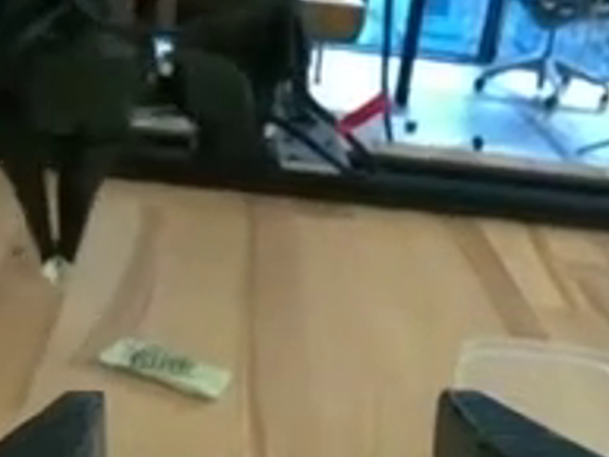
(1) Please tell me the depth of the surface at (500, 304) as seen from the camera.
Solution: The distance from the camera to the surface at (500, 304) is 611 mm.
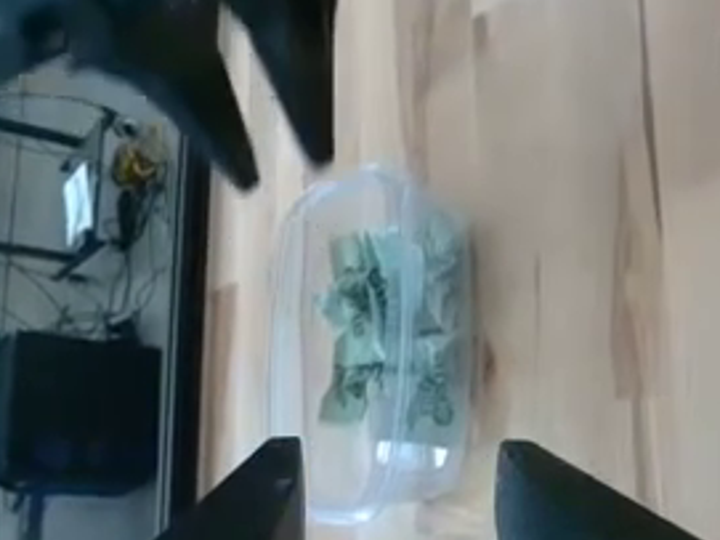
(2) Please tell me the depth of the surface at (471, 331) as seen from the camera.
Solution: The distance from the camera to the surface at (471, 331) is 356 mm.
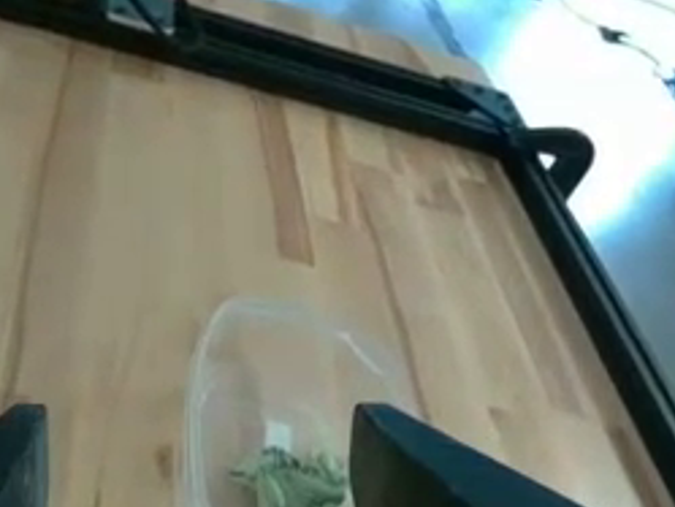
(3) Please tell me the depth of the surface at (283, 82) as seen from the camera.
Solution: The distance from the camera to the surface at (283, 82) is 676 mm.
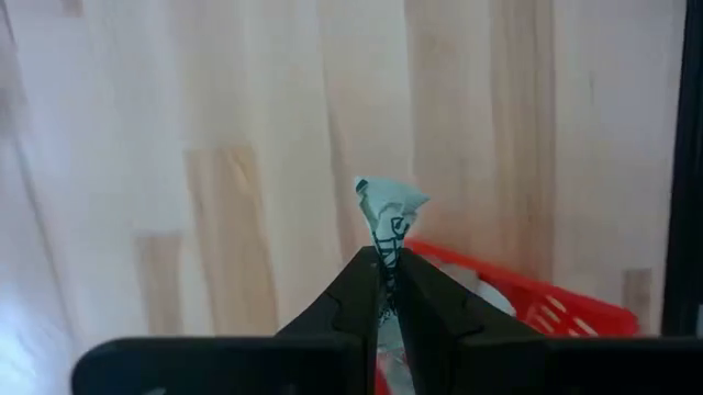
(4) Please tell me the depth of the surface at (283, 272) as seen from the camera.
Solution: The distance from the camera to the surface at (283, 272) is 220 mm.
